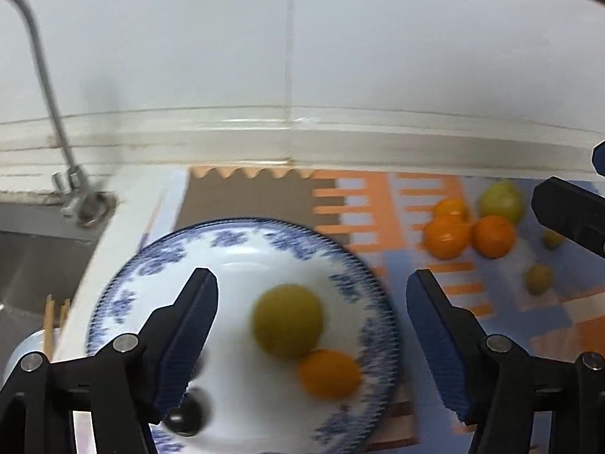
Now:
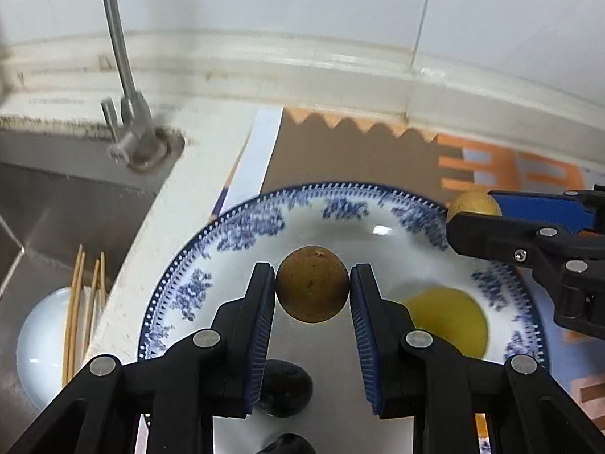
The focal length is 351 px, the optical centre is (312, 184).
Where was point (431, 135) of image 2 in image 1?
[308, 172]
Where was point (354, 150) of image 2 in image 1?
[243, 193]
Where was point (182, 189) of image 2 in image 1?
[116, 237]
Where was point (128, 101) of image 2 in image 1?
[73, 171]
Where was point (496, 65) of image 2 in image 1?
[362, 103]
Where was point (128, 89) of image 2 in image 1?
[71, 164]
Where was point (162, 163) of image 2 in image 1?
[102, 219]
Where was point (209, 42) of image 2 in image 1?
[130, 119]
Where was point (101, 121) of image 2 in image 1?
[55, 190]
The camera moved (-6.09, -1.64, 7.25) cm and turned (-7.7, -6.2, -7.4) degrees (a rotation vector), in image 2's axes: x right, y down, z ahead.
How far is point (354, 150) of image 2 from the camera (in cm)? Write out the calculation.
Match in image 1: (243, 193)
Lens distortion: small
With the camera's turn undone = (243, 193) rotated by (7.7, 6.2, 7.4) degrees = (284, 140)
Shift in x = 284 − 354 = -70 px
Pixels from centre = 284 − 312 = -28 px
Depth = (focal length × move right − pixels from centre × move ahead) / shift = (351 × (-6.09) − (-28) × 7.25) / (-70) = (-2137.59 − (-203)) / (-70) = -1934.59 / (-70) = 27.6 cm
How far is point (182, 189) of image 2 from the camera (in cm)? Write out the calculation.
Match in image 1: (116, 237)
Lens distortion: too large to triangulate
Depth by eye ≈ 23.7 cm
